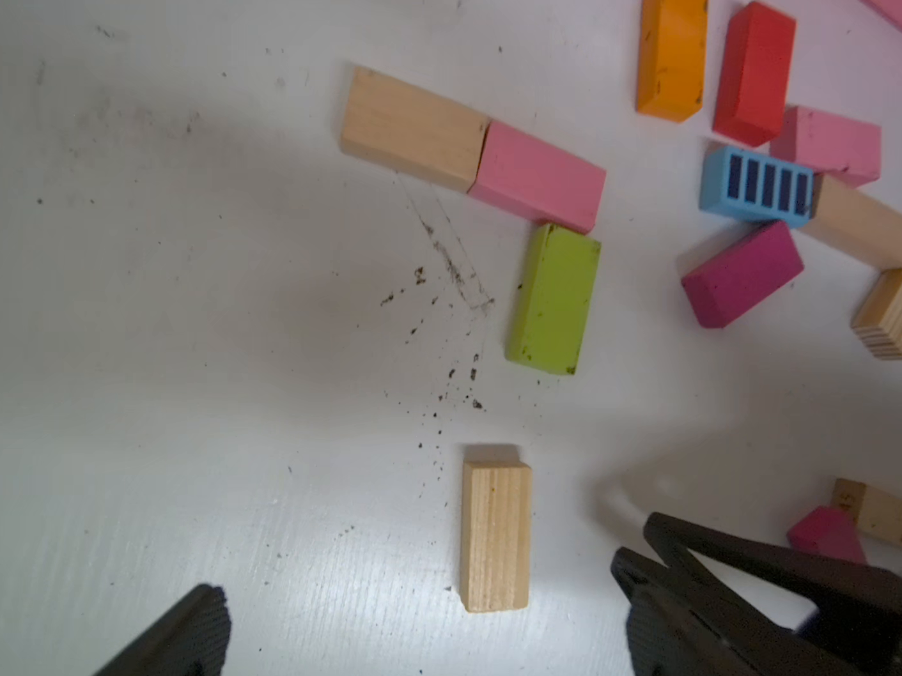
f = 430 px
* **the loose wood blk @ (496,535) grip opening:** 3.0 cm
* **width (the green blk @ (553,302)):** 3.3 cm
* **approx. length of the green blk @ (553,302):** 6.1 cm
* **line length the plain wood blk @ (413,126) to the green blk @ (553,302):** 9.3 cm
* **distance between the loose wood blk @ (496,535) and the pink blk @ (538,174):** 15.2 cm
